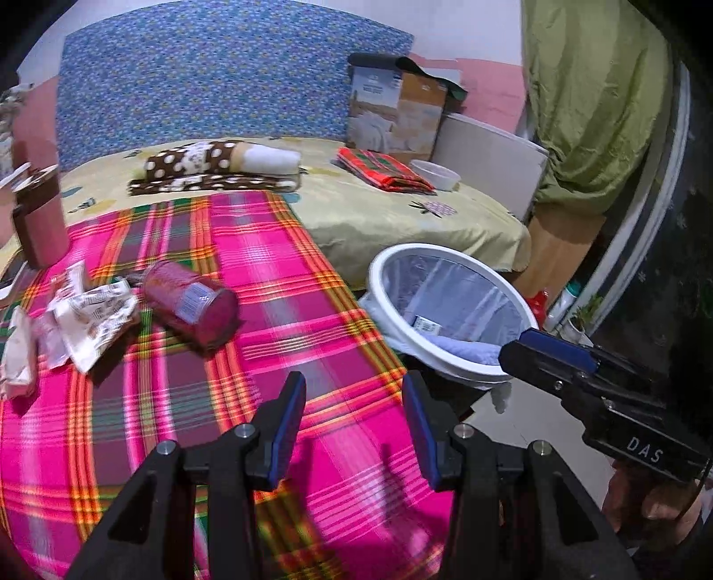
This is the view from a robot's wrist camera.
Prompt: What's the camera's distance to the yellow sheet at column 379, row 214?
Response: about 0.666 meters

Prompt: Next: the dotted blanket roll at column 223, row 165 or the folded red cloth at column 383, row 172, which is closer to the camera?
Response: the dotted blanket roll

Prompt: Quick one: depth of the dark pink can at column 192, row 308?
Response: about 0.173 meters

Prompt: Estimate the distance from the camera to the pink plaid tablecloth at column 276, row 286.
Response: about 0.276 meters

